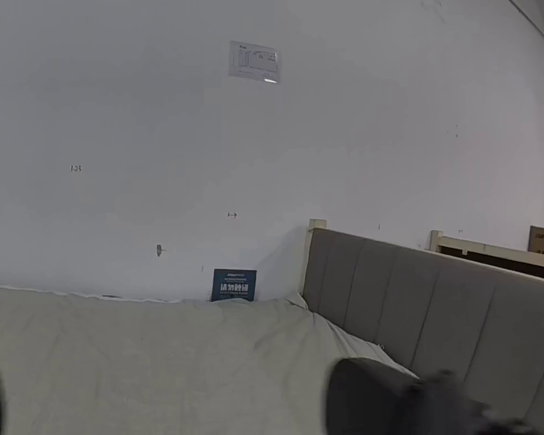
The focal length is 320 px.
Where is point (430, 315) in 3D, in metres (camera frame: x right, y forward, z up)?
(0.377, 0.669, -0.215)

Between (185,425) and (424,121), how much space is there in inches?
69.93

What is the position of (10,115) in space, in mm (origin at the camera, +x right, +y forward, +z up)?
(-954, 858, 402)

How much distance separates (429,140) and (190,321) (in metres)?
1.546

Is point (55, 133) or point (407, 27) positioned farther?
point (407, 27)

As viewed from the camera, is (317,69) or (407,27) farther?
(407,27)

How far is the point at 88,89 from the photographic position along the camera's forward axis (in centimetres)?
97.8

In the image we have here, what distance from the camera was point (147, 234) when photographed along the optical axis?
1.113 metres

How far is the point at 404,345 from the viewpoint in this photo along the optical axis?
715 millimetres

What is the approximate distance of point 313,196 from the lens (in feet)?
4.523

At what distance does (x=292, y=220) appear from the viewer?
4.416ft

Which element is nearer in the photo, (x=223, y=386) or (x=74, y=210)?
(x=223, y=386)

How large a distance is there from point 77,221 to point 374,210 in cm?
131.3

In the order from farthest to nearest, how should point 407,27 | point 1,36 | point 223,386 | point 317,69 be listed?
point 407,27
point 317,69
point 1,36
point 223,386

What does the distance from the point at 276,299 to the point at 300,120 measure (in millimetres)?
749

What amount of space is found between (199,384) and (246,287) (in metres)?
0.706

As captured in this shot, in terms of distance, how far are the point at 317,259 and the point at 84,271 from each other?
0.887m

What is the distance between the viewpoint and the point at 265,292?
1.322 m

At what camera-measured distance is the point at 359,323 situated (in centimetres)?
89.1

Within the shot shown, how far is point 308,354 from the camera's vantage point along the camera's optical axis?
780 millimetres

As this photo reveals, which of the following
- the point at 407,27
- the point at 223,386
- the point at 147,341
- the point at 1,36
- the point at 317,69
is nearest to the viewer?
the point at 223,386

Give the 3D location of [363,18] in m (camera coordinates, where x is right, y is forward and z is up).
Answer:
(0.558, 1.462, 1.016)

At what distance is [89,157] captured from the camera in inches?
39.53
